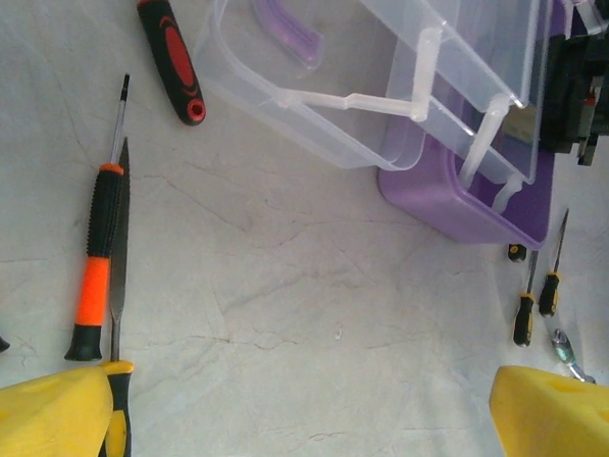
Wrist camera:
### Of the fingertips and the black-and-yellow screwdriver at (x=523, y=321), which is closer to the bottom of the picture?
The fingertips

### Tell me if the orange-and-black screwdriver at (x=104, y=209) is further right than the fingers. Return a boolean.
False

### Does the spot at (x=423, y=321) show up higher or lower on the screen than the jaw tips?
Higher

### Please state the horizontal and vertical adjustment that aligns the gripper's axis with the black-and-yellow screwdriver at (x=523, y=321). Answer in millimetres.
Right: 249 millimeters, then down: 203 millimeters

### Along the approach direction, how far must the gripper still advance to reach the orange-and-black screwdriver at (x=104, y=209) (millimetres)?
111 millimeters

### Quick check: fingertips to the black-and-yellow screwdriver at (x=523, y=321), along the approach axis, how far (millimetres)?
282 millimeters

